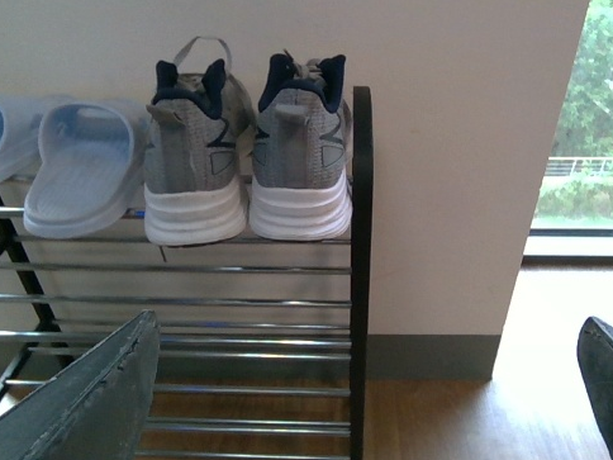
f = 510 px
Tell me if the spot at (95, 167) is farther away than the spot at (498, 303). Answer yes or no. no
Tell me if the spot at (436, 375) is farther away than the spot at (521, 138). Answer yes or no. yes
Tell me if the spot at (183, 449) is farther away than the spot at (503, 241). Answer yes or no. yes
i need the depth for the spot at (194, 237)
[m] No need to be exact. 0.39m
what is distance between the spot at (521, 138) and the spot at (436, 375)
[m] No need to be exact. 0.47m
